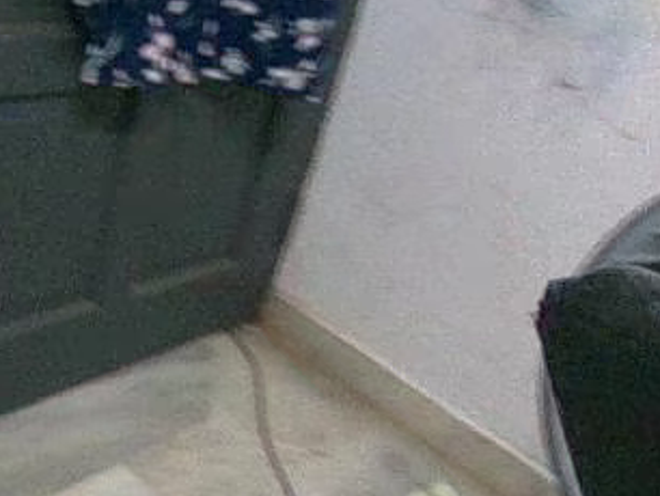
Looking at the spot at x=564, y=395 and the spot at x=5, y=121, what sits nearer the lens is the spot at x=564, y=395.
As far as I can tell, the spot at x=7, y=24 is 916 millimetres from the camera.
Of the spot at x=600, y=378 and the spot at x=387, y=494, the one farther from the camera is the spot at x=387, y=494.
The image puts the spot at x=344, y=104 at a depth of 1441 millimetres.
